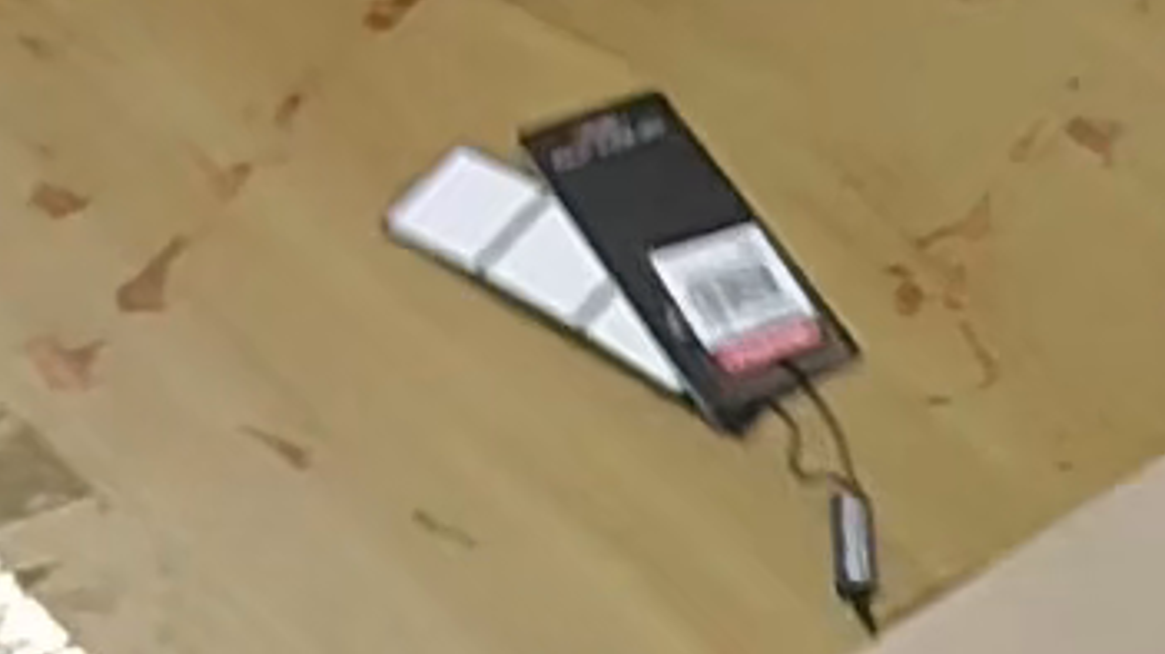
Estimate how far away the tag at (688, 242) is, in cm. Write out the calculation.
Edges: (592, 107), (790, 394)
Physical span ≈ 9.7 cm
Apparent span = √((790 − 592)² + (394 − 107)²) = 349 px
Focal length ≈ 1950 px
Depth = focal length × physical span / apparent span = 1950 × 9.7 / 349 = 54.2 cm
